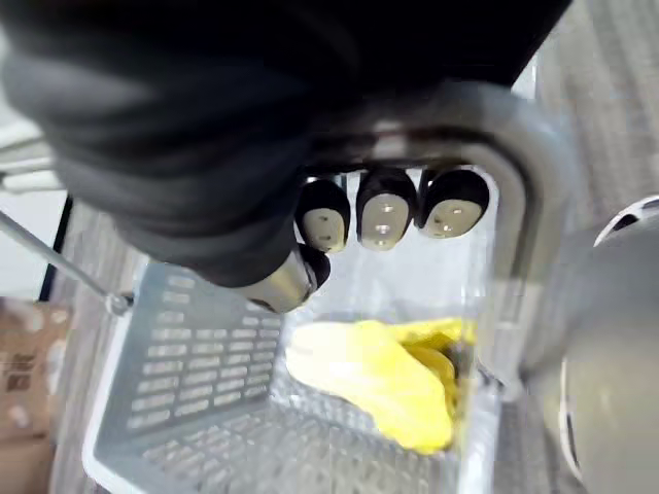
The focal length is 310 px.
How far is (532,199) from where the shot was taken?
62mm

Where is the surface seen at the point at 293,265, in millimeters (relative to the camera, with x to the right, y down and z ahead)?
(-8, 2, 91)

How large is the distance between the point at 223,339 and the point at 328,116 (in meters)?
0.342

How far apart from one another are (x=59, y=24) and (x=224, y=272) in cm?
5.1

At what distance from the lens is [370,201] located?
90 millimetres

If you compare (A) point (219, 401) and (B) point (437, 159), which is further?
(A) point (219, 401)

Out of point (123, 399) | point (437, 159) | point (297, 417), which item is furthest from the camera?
point (297, 417)

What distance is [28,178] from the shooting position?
103 millimetres

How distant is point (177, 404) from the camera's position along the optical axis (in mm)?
314

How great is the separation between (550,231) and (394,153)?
0.037 meters

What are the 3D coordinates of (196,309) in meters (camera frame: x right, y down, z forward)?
(-0.133, 0.053, 0.331)

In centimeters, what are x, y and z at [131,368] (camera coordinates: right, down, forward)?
(-16.9, 9.8, 27.6)

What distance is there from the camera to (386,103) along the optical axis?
59 millimetres

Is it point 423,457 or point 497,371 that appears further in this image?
point 423,457

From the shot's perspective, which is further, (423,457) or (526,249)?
(423,457)

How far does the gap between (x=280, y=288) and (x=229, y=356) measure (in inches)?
12.08

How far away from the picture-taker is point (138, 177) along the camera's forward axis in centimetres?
5.1

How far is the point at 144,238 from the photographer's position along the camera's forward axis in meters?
0.064

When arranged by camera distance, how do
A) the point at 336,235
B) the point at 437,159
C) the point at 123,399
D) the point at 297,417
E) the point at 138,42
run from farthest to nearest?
the point at 297,417 → the point at 123,399 → the point at 336,235 → the point at 437,159 → the point at 138,42

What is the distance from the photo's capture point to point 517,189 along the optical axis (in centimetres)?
6.2

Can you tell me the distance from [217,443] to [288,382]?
12.1 cm

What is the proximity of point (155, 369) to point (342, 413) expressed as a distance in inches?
8.36

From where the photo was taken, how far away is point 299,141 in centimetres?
6.2
